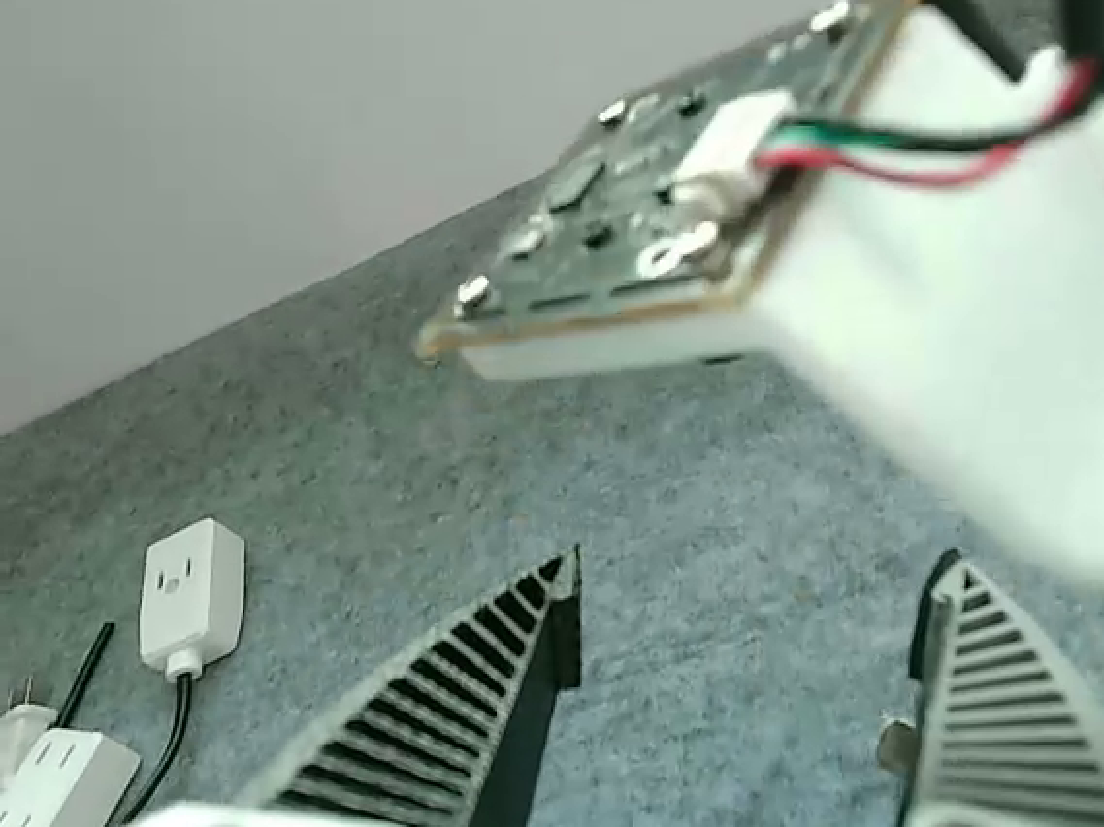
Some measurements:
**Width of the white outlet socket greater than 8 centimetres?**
No.

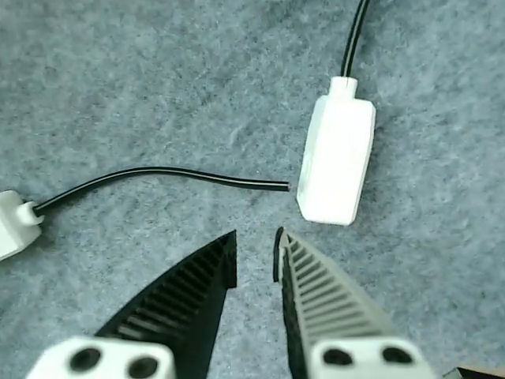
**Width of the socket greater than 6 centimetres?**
No.

